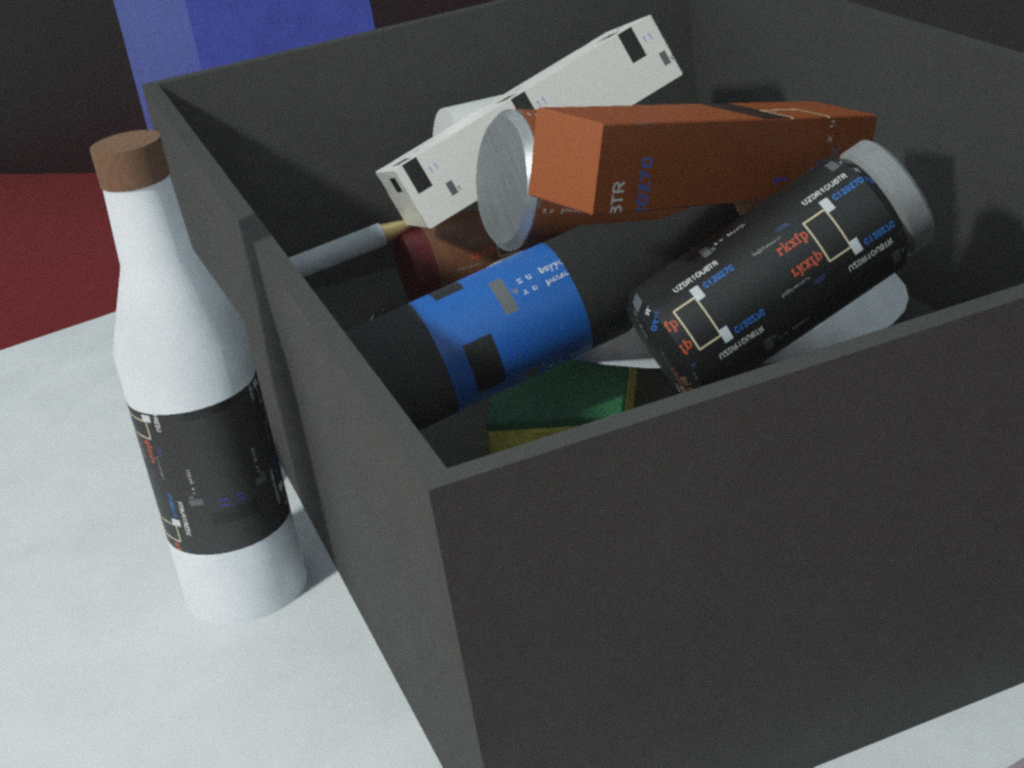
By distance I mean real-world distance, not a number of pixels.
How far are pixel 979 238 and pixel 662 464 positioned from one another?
0.41m

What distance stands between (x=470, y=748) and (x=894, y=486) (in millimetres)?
176

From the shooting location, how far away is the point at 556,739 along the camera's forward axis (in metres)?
0.52

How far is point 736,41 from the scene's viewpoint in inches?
40.66

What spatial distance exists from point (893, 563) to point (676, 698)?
94mm

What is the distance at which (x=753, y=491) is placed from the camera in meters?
0.51

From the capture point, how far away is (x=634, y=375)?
85.8cm

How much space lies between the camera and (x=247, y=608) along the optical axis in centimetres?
71.2

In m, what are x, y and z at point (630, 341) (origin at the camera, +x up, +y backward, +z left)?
(0.024, -0.833, -0.066)

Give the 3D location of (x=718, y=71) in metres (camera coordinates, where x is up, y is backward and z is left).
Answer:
(0.223, -1.072, -0.147)

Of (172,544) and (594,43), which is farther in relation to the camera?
(594,43)

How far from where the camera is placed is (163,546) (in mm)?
789

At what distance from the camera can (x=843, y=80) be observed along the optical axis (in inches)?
36.12

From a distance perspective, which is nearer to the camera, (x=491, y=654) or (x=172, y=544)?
(x=491, y=654)

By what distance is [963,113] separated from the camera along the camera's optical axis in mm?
812

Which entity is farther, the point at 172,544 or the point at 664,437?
the point at 172,544

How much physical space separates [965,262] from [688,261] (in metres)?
0.22
